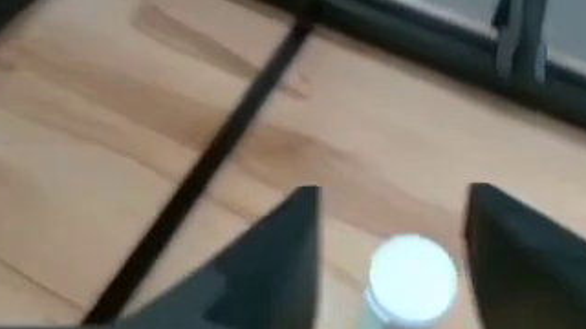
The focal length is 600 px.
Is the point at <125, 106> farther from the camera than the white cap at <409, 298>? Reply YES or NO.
YES
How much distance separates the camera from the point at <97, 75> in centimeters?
29.1 centimeters
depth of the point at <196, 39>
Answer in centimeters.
30.4 centimeters
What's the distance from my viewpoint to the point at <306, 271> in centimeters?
8.8 centimeters
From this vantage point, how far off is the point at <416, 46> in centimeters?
28.9 centimeters
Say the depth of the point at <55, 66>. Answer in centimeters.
29.5 centimeters
